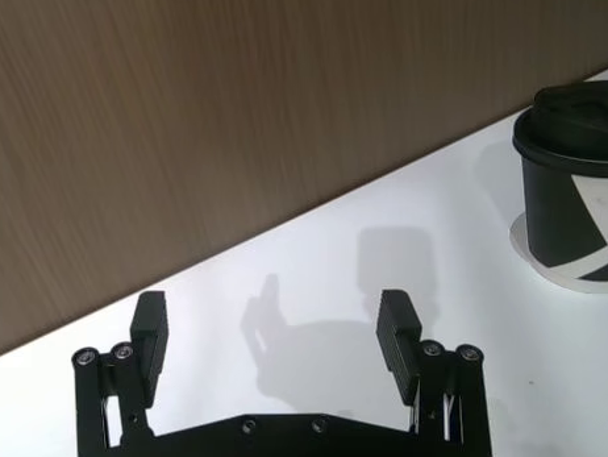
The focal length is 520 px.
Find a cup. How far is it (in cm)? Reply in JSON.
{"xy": [595, 140], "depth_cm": 24.8}
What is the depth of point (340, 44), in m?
0.401
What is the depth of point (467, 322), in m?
0.279
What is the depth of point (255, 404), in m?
0.259
